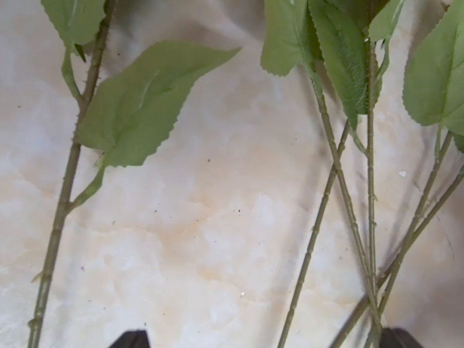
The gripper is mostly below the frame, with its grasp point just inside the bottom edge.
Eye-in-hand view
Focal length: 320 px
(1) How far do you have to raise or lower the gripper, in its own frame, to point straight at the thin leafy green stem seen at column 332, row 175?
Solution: 2.4 cm down
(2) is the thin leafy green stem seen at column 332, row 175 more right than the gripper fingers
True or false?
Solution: True
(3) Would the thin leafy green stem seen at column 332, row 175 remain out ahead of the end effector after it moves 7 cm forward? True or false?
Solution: True
